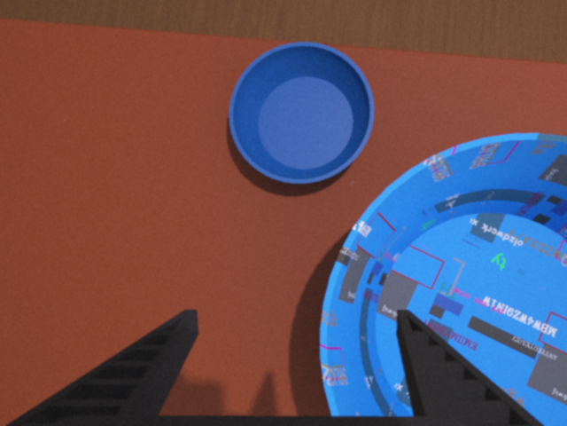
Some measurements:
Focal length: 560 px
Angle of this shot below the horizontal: 78 degrees
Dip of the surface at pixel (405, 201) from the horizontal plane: 76 degrees
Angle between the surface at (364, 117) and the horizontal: 66 degrees
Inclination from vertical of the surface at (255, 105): 33 degrees
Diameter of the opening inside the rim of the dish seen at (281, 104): 0.093 meters
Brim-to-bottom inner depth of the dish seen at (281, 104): 0.025 meters
